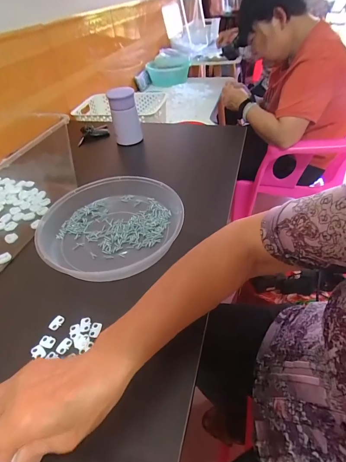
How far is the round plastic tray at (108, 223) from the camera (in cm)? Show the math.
Endpoints: (37, 254), (183, 205)
Physical size ≈ 26.0 cm
Size in the image = sqrt((183 - 37)^2 + (254 - 205)^2) = 154 px
Focal length ≈ 270 px
Distance from the camera = focal length * physical size / size in the image = 270 * 26.0 / 154 = 45.6 cm
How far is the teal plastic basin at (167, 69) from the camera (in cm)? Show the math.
Endpoints: (145, 67), (189, 67)
Physical size ≈ 25.6 cm
Size in the image = 189 - 145 = 44 px
Distance from the camera = focal length * physical size / size in the image = 270 * 25.6 / 44 = 157.1 cm
